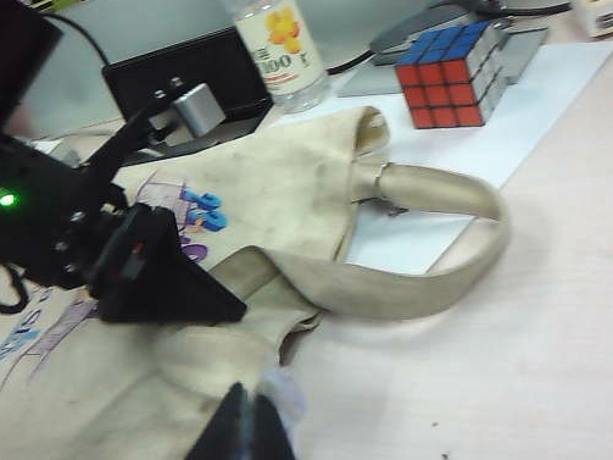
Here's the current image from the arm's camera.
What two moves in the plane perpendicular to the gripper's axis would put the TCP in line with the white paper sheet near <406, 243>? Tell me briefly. Shift 6.8 cm right and 12.6 cm down.
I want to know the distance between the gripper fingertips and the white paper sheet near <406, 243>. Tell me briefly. The white paper sheet near <406, 243> is 24.6 cm away.
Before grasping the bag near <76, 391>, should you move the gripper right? No.
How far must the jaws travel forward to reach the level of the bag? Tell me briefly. It's 14.2 cm.
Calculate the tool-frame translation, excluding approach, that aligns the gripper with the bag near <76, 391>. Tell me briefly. The gripper should go 12.2 cm left and 18.9 cm down.
